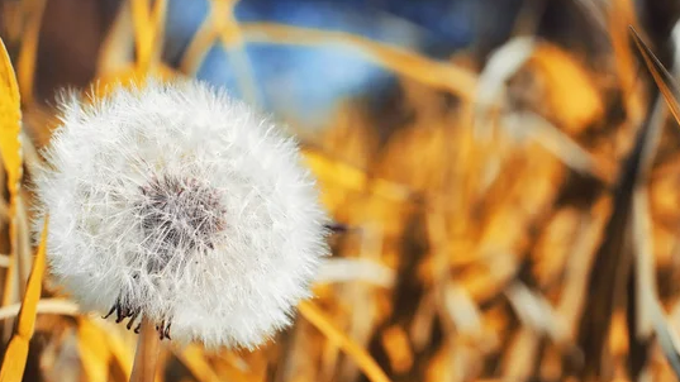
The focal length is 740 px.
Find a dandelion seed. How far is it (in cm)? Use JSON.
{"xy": [180, 214], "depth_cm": 10.7}
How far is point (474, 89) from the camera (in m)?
0.15
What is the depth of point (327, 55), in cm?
14.6
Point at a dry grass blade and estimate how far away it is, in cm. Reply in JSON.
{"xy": [0, 122], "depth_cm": 12.7}
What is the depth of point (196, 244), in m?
0.11
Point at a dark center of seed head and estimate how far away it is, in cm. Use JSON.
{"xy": [179, 218], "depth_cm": 10.7}
